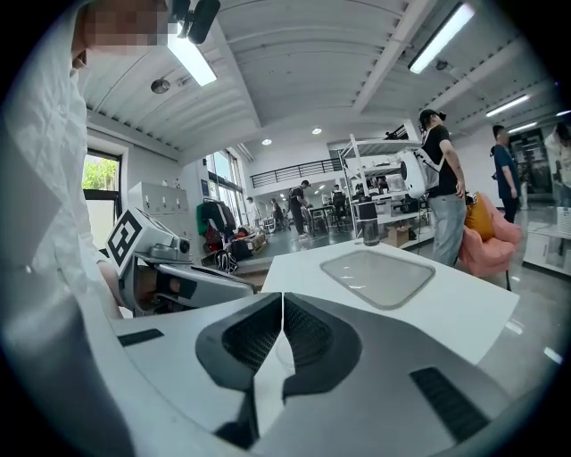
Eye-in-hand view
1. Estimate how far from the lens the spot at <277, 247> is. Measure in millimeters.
Maybe 3445 mm.
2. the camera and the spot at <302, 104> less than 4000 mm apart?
Yes.
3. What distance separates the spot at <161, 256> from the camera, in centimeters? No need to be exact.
13 cm, roughly.
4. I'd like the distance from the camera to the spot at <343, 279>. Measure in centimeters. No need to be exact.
Roughly 41 cm.
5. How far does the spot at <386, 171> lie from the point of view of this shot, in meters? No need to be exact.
Roughly 1.93 m.
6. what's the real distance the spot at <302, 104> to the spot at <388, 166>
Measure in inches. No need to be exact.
~73 in
